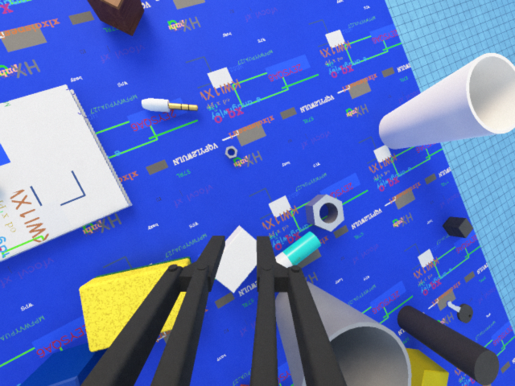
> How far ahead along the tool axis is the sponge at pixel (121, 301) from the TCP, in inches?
Estimated 0.7 in.
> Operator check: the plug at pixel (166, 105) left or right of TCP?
Going by the photo, left.
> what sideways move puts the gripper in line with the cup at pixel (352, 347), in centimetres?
It comes to 10.7 cm to the right.
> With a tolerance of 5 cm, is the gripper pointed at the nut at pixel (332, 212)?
No
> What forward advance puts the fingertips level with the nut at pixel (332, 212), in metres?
It's 0.095 m.
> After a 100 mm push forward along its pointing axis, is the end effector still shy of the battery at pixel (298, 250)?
No
